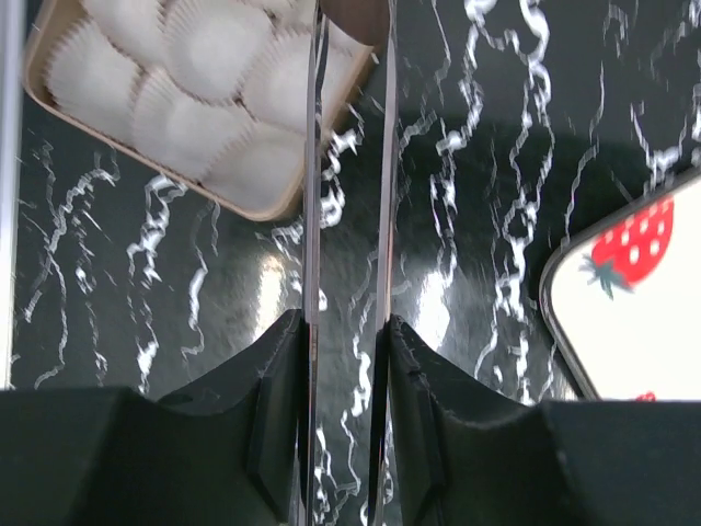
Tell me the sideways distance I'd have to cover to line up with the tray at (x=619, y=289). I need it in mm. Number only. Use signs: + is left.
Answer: -212
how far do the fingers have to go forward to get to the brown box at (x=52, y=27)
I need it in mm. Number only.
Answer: 212
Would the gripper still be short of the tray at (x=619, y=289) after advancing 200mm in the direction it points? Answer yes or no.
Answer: No
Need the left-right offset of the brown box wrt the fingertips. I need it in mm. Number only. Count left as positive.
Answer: 194
